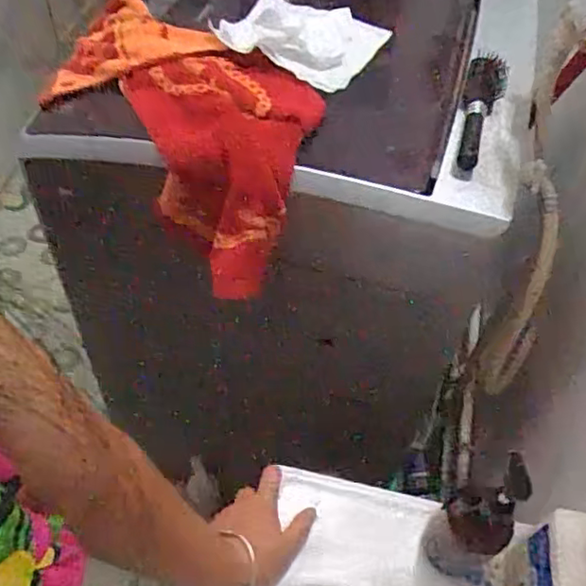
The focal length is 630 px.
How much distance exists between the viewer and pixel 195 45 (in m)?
0.752

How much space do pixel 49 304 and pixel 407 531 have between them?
0.477 m

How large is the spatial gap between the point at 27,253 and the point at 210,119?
266 mm

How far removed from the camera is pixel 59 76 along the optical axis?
31.34 inches

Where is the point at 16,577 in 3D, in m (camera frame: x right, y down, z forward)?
(-0.121, 0.124, 0.277)

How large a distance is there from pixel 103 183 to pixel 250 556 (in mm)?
420

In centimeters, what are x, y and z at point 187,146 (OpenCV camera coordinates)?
(-11.7, -16.3, 70.3)

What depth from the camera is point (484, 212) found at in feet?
2.113

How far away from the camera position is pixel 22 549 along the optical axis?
0.924 feet

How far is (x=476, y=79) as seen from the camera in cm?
75.5

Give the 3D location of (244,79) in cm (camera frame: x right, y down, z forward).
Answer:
(-5.6, -24.7, 72.8)

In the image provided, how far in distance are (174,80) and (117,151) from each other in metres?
0.105

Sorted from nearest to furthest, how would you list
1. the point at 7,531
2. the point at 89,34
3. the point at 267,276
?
the point at 7,531, the point at 267,276, the point at 89,34

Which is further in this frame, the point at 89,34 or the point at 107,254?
the point at 89,34

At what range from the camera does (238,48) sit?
772 millimetres

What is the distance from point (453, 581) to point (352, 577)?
10.1 centimetres

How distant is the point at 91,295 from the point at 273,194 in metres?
0.264

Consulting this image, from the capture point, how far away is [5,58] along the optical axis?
76.6cm

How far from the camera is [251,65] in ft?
2.454

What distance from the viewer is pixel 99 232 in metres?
0.721

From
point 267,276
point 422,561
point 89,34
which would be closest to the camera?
point 422,561

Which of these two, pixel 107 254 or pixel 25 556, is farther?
pixel 107 254
